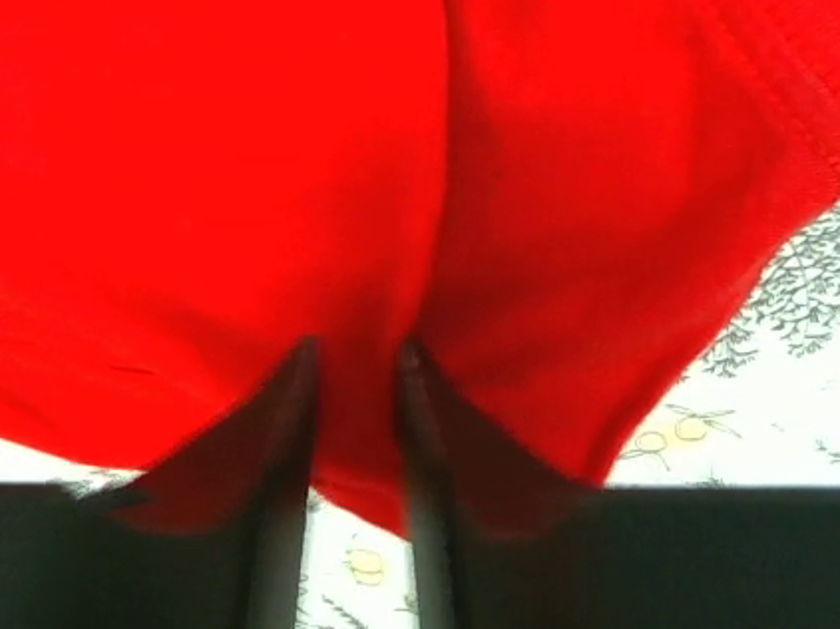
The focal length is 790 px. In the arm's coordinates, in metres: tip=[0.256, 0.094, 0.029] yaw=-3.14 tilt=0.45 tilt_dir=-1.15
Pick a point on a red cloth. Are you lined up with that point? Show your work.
Red cloth: at (140, 78)
Spot straight below the gripper: (366, 327)
Error right in the picture ≈ -0.045 m
Error up in the picture ≈ 0.047 m
Picture right, in the arm's axes = (cos(yaw), sin(yaw)) = (cos(-3.14), sin(-3.14)) = (-1.000, -0.002)
Picture up, in the arm's axes = (-sin(yaw), cos(yaw)) = (0.002, -1.000)
Move = error right * picture right + error up * picture up = -0.045 * (-1.000, -0.002) + 0.047 * (0.002, -1.000) = (0.045, -0.047) m
New position = tip + move = (0.256, 0.094) + (0.045, -0.047) = (0.301, 0.047) m
Length of the move = sqrt(0.045^2 + (-0.047)^2) = 0.065 m
Lined up (within 0.02 m)? 0.065 >= 0.02, so no
